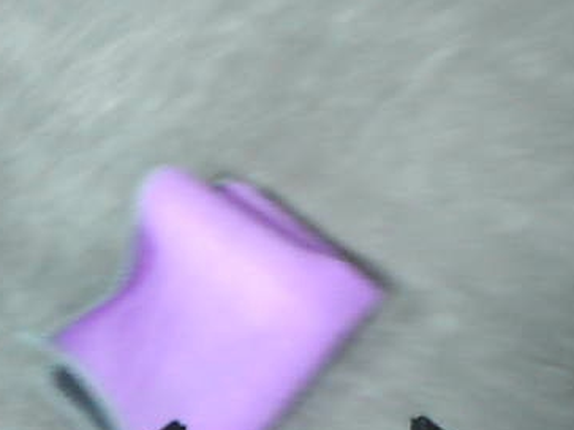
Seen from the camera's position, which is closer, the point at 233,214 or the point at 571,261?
the point at 571,261

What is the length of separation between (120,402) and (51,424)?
48 millimetres

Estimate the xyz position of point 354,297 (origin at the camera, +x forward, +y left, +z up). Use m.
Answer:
(0.295, -0.028, -0.035)

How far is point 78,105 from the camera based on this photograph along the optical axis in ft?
1.453

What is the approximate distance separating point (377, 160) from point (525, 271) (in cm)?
8.9

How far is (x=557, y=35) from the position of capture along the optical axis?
32.7 centimetres

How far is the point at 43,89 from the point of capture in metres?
0.463

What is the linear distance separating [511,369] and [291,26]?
0.221 m

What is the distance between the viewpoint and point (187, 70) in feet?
1.367

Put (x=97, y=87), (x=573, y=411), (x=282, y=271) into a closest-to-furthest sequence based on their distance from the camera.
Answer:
(x=573, y=411) → (x=282, y=271) → (x=97, y=87)

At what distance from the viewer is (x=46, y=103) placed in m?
0.455

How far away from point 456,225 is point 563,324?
2.43 inches

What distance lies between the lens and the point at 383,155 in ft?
1.109

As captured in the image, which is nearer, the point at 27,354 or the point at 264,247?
the point at 264,247

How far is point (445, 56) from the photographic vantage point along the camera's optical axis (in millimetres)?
348

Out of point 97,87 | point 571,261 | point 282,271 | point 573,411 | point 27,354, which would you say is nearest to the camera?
point 573,411

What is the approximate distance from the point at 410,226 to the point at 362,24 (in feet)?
0.396

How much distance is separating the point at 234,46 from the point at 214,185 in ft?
0.345

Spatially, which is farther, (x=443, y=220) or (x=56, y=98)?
(x=56, y=98)

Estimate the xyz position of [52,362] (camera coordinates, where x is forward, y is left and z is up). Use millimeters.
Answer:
(367, 121, -76)

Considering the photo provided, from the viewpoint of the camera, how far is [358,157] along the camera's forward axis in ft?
1.126

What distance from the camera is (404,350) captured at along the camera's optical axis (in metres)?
0.293

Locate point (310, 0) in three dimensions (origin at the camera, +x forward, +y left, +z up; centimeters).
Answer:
(39.9, -1.3, 11.6)
